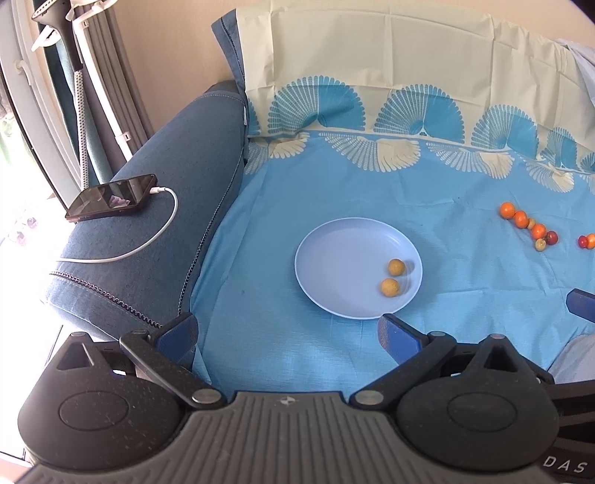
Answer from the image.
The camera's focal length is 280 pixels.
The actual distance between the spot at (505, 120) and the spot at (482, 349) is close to 82.7 cm.
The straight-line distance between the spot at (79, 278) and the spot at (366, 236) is 42.3 cm.
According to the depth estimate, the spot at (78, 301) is 23.3 cm from the camera.
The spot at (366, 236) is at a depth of 44.9 cm.
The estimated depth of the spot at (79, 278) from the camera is 25.1 cm.
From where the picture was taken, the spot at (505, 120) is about 54.9 cm away.
